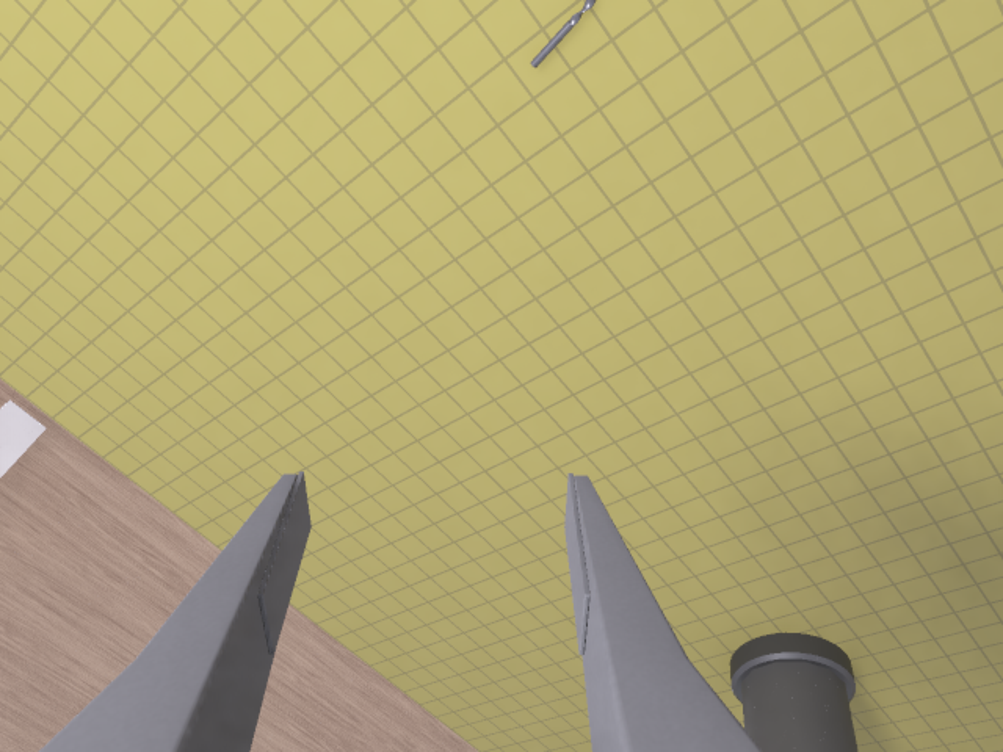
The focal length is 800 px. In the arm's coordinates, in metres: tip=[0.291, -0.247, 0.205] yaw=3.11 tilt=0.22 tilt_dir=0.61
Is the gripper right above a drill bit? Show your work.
Drill bit: pixel (561, 33)
Where the gripper would land: (573, 65)
Gap right in the image ≈ -0.005 m
Gap up in the image ≈ 0.015 m
Image right, in the arm's axes = (cos(yaw), sin(yaw)) = (cos(3.11), sin(3.11)) = (-1.000, 0.032)
Image up, in the arm's axes = (-sin(yaw), cos(yaw)) = (-0.032, -1.000)
Move = gap right × image right + gap up × image up = -0.005 × (-1.000, 0.032) + 0.015 × (-0.032, -1.000) = (0.005, -0.015) m
Target = tip + move = (0.291, -0.247) + (0.005, -0.015) = (0.296, -0.262) m
Length of the move = √(0.005² + (-0.015)²) = 0.016 m
Lined up (within 0.02 m)? 0.016 < 0.02, so yes
